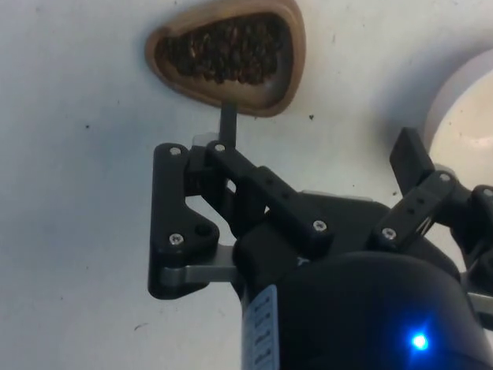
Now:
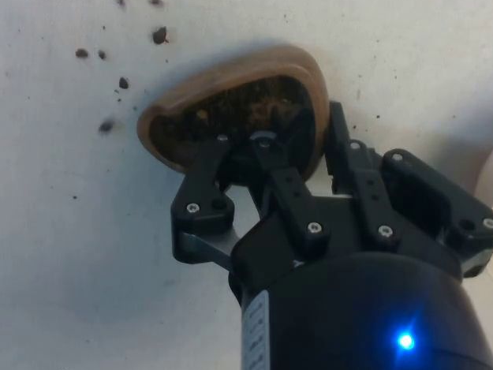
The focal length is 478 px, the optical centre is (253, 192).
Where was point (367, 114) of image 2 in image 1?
[340, 57]
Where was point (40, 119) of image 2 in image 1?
[61, 49]
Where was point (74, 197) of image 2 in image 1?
[86, 127]
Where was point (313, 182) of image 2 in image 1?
[292, 121]
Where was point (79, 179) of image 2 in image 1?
[90, 107]
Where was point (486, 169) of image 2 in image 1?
[433, 103]
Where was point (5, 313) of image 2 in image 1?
[12, 236]
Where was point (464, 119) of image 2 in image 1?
[418, 65]
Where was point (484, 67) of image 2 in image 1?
[435, 20]
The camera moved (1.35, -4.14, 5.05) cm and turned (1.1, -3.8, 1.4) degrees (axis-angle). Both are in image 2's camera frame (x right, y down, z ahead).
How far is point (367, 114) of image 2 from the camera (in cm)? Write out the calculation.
Same point in image 1: (340, 57)
Lens distortion: small
Without the rotation = (340, 57) rotated by (-1.1, 3.8, -1.4) degrees = (369, 63)
Disparity in y = 63 - 114 = -51 px
Pixels from centre = 63 - 192 = -129 px
Depth = (focal length · move down - pixels from centre · move ahead) / disparity = (478 · (-4.14) - (-129) · 5.05) / (-51) = (-1978.92 - (-651.45)) / (-51) = -1327.47 / (-51) = 26.0 cm
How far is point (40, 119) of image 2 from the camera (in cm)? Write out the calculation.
Same point in image 1: (61, 49)
Lens distortion: small
Without the rotation = (61, 49) rotated by (-1.1, 3.8, -1.4) degrees = (95, 66)
Disparity in x = 95 - 40 = 55 px
Pixels from centre = 95 - 253 = -158 px
Depth = (focal length · move right - pixels from centre · move ahead) / disparity = (478 · 1.35 - (-158) · 5.05) / 55 = (645.3 - (-797.9)) / 55 = 1443.2 / 55 = 26.2 cm
